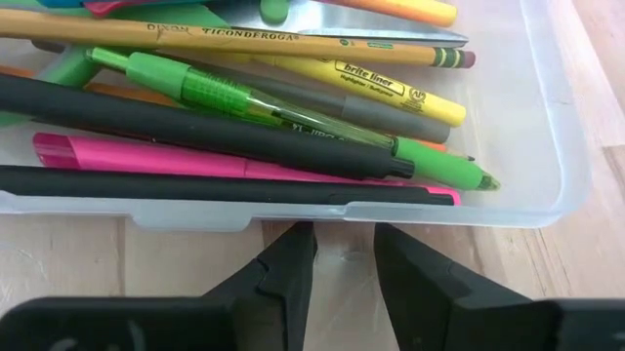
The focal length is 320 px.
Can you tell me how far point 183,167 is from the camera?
0.099 m

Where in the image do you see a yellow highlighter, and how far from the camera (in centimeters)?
(380, 88), 11.9 centimeters

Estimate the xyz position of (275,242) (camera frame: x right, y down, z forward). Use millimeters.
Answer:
(-10, 17, 86)

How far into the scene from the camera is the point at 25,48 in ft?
0.352

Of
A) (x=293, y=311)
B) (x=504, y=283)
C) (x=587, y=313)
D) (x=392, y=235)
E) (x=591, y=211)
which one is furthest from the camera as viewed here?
(x=591, y=211)

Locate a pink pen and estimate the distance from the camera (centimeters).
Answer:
(195,160), 10.0 centimeters

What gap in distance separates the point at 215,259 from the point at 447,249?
0.082m

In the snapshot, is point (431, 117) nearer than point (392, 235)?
No

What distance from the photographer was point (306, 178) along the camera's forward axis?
106 millimetres

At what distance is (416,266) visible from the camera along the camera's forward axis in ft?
0.236

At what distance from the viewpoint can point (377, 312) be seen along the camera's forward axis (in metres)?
0.106

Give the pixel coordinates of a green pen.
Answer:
(292, 111)

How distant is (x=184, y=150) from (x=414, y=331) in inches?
3.27

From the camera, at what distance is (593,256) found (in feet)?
0.425

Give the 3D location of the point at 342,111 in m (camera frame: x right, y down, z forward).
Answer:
(0.011, -0.025, 0.118)

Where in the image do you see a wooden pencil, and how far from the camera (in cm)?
(244, 39), 10.6 cm

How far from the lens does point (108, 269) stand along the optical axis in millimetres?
101

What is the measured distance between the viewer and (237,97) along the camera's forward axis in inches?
3.98

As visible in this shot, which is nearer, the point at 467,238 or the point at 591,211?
the point at 467,238

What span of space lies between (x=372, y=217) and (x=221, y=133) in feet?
0.179

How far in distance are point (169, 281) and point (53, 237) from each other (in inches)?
1.56
